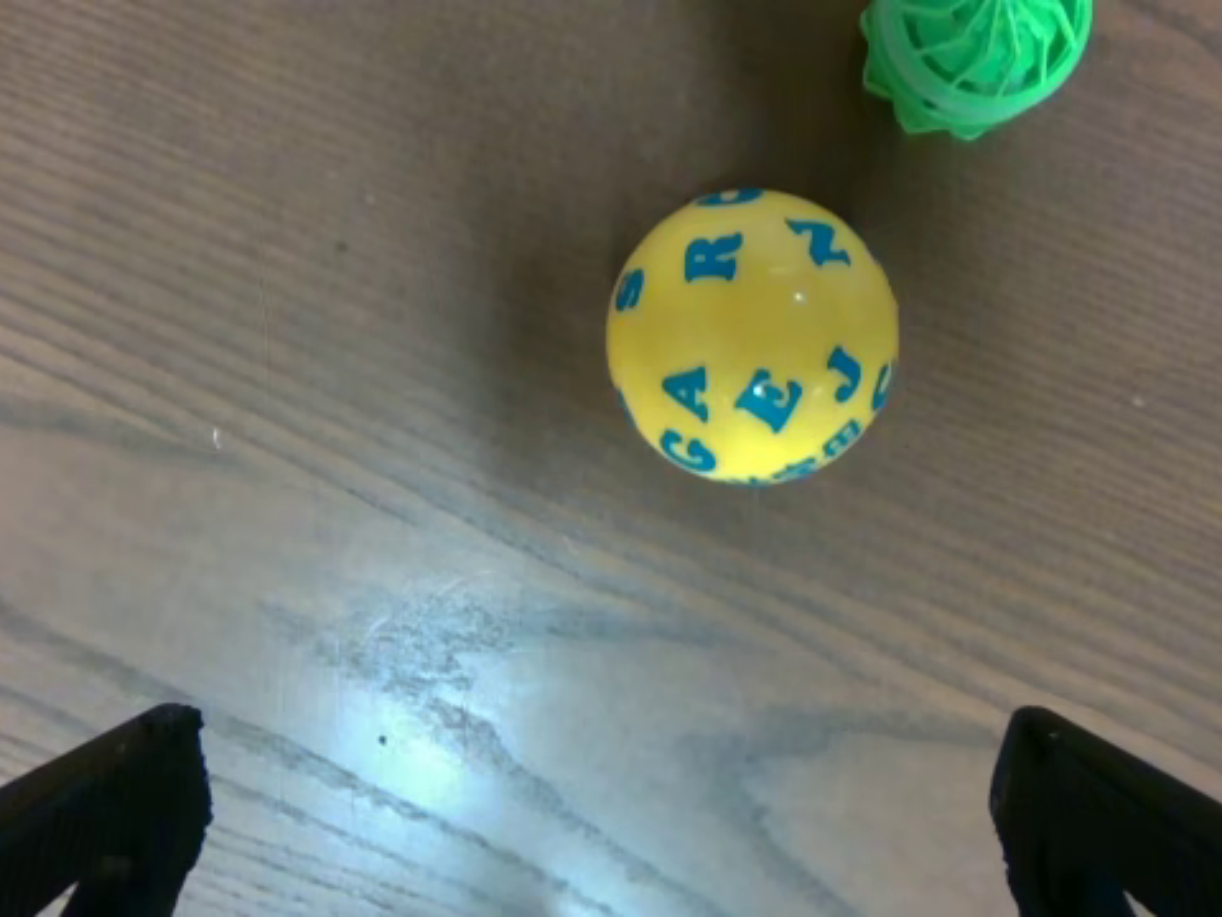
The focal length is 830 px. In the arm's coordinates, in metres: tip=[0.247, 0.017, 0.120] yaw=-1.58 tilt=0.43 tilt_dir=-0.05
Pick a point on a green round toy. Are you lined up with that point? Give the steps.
Green round toy: at (971, 59)
Going straight down, the gripper lands at: (575, 571)
Error right in the image ≈ 0.093 m
Error up in the image ≈ 0.128 m
Image right, in the arm's axes = (cos(yaw), sin(yaw)) = (cos(-1.58), sin(-1.58)) = (-0.009, -1.000)
Image up, in the arm's axes = (-sin(yaw), cos(yaw)) = (1.000, -0.009)
Move = error right × image right + error up × image up = 0.093 × (-0.009, -1.000) + 0.128 × (1.000, -0.009) = (0.127, -0.094) m
New position = tip + move = (0.247, 0.017) + (0.127, -0.094) = (0.374, -0.077) m
Distance to move = √(0.127² + (-0.094)²) = 0.158 m
Lined up (within 0.02 m)? 0.158 ≥ 0.02, so no
